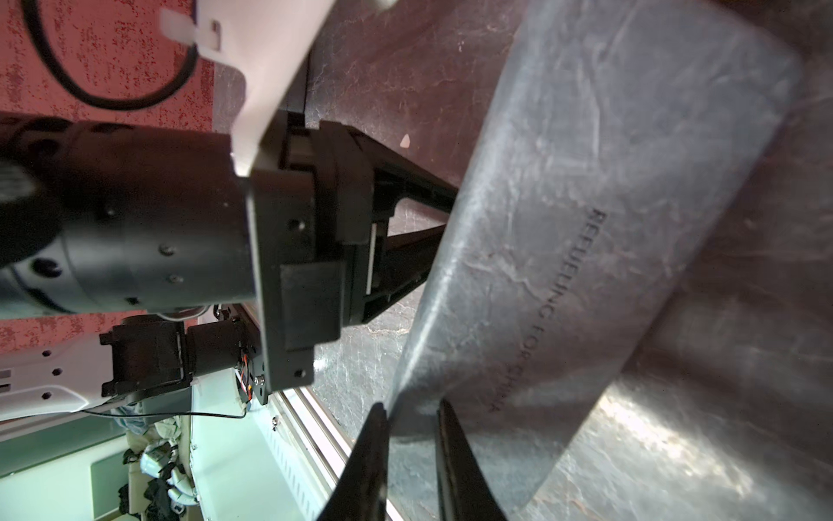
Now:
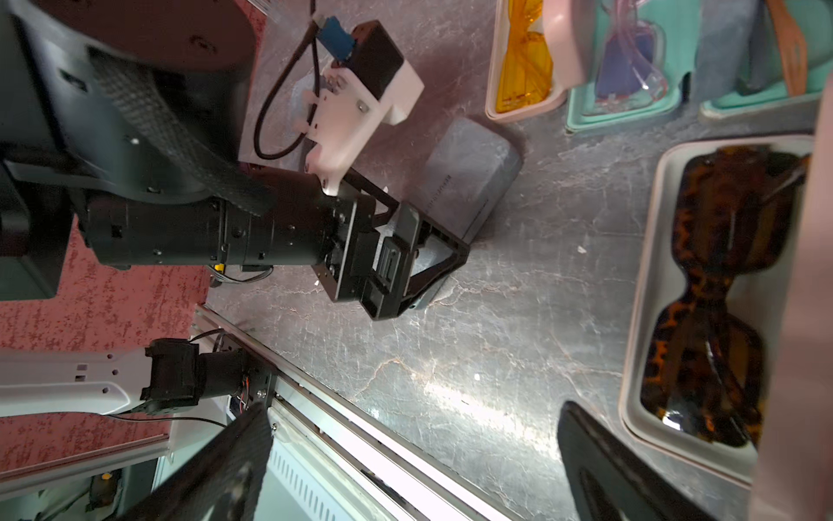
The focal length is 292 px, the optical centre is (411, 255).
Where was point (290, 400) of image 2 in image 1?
[287, 395]
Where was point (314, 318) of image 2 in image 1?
hidden
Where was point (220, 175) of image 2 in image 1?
moved
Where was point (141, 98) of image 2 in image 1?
moved
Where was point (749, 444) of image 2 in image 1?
out of view
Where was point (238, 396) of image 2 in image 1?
[240, 372]
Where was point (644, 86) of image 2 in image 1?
out of view
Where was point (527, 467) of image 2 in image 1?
out of view
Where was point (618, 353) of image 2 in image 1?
out of view
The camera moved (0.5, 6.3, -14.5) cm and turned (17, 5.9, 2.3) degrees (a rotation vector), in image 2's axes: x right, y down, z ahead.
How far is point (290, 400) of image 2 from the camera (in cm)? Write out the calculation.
Same point in image 1: (287, 395)
Lens distortion: small, but non-square pixels can throw off triangulation
Depth ≈ 40.8 cm
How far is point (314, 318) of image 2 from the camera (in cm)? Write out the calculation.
Same point in image 1: hidden, so can't triangulate
Depth ≈ 40.1 cm
